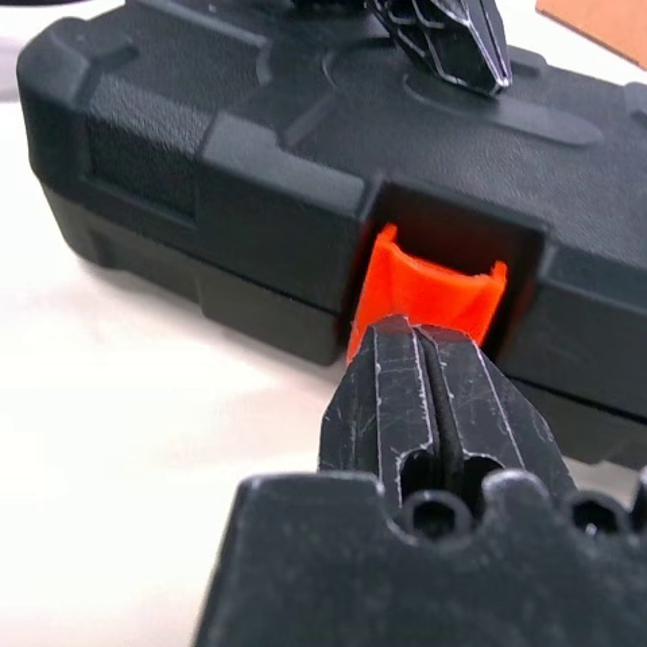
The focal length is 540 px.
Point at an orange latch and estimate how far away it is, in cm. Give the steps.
Location: (433, 295)
Endpoints: (363, 290), (489, 327)
Span in pixels = √((489 − 363)² + (327 − 290)²) = 131 px
Actual span ≈ 3.0 cm
Depth = focal length × actual span ÷ span in pixels = 540 × 3.0 ÷ 131 = 12.4 cm
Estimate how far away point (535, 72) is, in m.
0.178
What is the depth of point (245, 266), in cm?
13.2
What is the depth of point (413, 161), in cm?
12.2
